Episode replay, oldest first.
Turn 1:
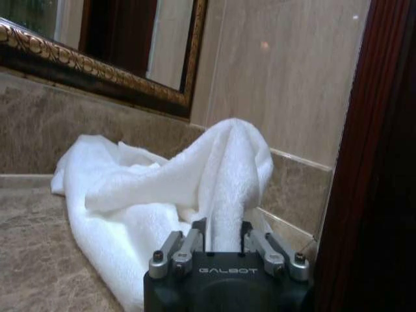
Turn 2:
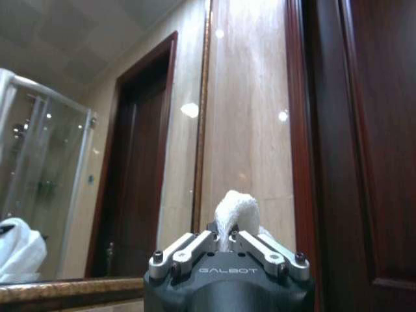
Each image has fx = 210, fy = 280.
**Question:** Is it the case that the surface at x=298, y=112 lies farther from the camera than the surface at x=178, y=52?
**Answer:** no

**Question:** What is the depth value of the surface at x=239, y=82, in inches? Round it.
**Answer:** Around 41 inches.

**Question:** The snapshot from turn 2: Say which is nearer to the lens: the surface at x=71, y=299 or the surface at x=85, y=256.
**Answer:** The nearer one is the surface at x=71, y=299.

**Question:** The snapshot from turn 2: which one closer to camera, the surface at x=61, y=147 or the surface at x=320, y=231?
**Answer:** The surface at x=320, y=231 is nearer the lens.

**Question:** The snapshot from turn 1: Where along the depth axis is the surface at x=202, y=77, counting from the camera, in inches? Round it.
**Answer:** It's roughly 25 inches from the lens.

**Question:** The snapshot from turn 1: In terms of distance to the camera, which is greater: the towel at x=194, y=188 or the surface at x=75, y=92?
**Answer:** My answer is the surface at x=75, y=92.

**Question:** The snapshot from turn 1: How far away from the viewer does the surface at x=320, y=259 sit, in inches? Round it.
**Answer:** Approximately 17 inches.

